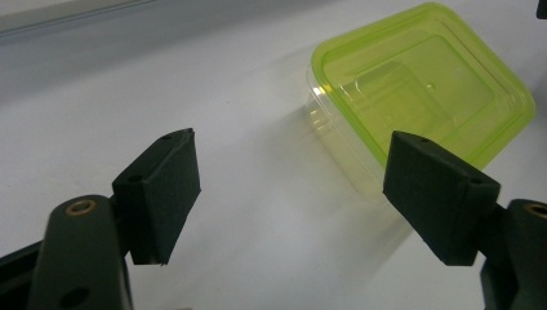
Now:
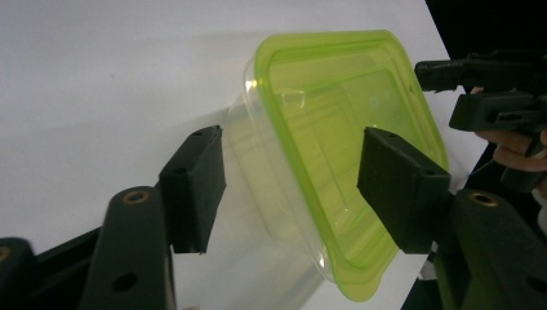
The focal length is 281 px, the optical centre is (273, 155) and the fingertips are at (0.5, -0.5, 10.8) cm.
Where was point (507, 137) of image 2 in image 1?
out of view
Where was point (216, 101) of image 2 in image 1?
[295, 102]
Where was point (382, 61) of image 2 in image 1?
[433, 28]
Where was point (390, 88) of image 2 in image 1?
[447, 51]
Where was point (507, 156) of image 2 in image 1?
out of view
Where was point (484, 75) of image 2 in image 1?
out of view
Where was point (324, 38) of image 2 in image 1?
[366, 30]
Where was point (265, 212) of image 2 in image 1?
[349, 175]
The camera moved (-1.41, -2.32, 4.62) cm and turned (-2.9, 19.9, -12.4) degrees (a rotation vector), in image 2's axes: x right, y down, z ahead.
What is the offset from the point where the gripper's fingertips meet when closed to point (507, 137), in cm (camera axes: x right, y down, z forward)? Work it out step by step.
Match in image 1: out of view, so can't triangulate
Estimated depth: about 21.3 cm
Right of the camera: about 18.0 cm
Down from the camera: about -1.4 cm
From the fingertips = (right, down, depth) - fingertips = (18.0, -1.4, 21.3) - (0.5, -0.5, 10.8) = (17.5, -0.9, 10.5) cm
Is that point where the fingertips would close? no
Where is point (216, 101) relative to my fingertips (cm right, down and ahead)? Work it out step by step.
Match in image 1: (295, 102)
Lens distortion: small
Corrected for the turn = (295, 102) rotated by (2.9, -19.9, 12.4) degrees = (209, 81)
Disparity in y = 81 - 101 = -20 px
Pixels from centre = 81 - 155 = -74 px
Depth = (focal length * move down - pixels from centre * move ahead) / disparity = (281 * (-2.32) - (-74) * 4.62) / (-20) = (-651.92 - (-341.88)) / (-20) = -310.04 / (-20) = 15.5 cm
Right of the camera = (x - centre x) * depth / focal length = (216 - 273) * 15.5 / 281 = -3.1 cm
Down from the camera = (y - centre y) * depth / focal length = (101 - 155) * 15.5 / 281 = -3.0 cm
From the fingertips = (right, down, depth) - fingertips = (-3.1, -3.0, 15.5) - (0.5, -0.5, 10.8) = (-3.6, -2.5, 4.7) cm
Is that point where the fingertips would close? no
